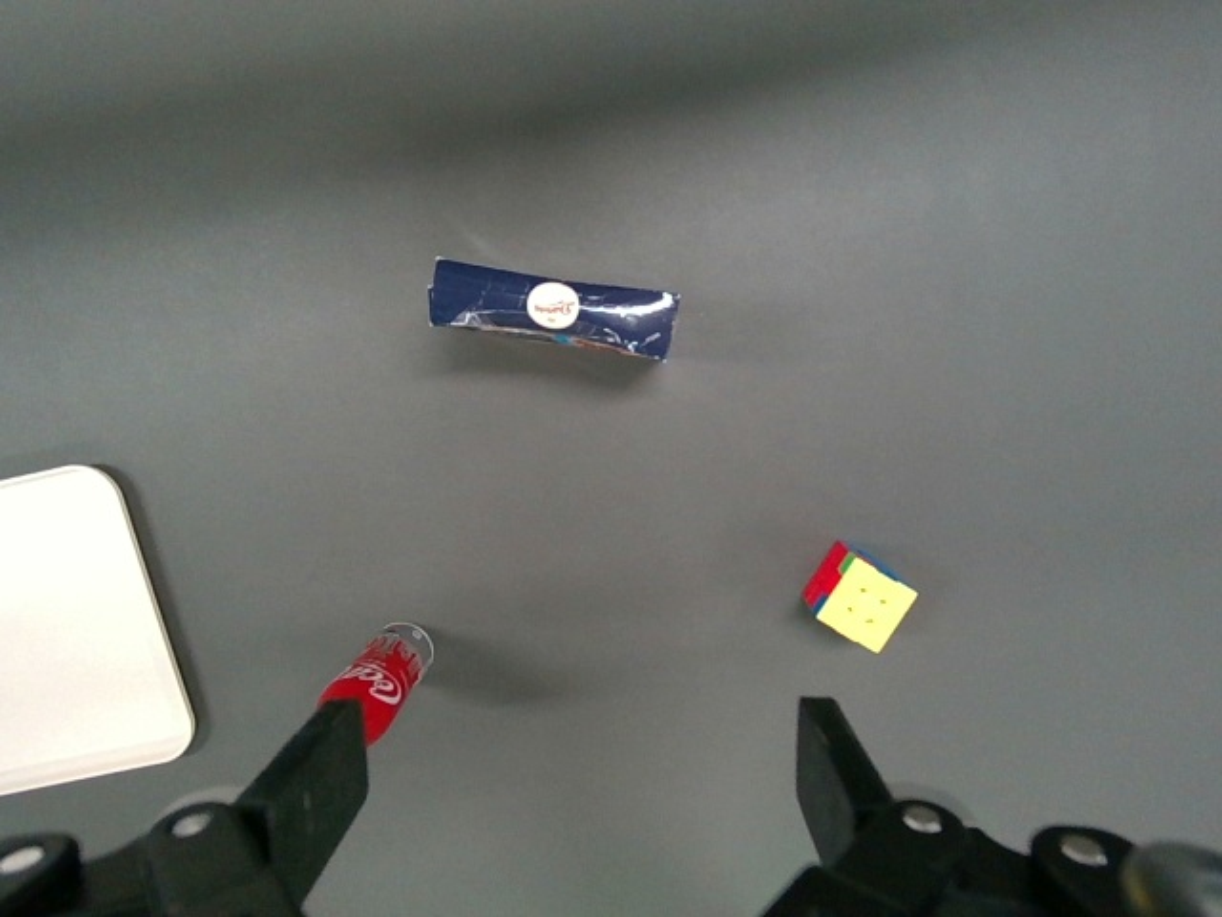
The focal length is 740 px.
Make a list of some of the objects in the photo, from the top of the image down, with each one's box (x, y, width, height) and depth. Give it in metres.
dark blue box: [430, 258, 250, 103], 0.454 m
white tray: [0, 466, 195, 329], 0.632 m
rubik's cube: [802, 541, 114, 112], 0.550 m
red soda can: [319, 623, 114, 124], 0.548 m

